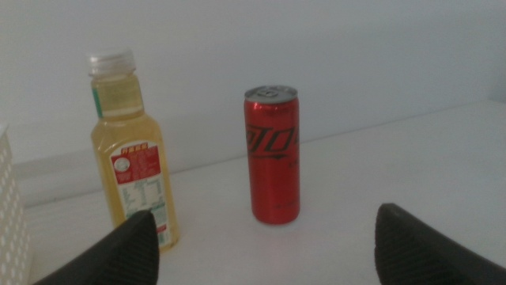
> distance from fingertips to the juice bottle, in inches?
9.0 inches
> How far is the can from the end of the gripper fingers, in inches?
9.5 inches
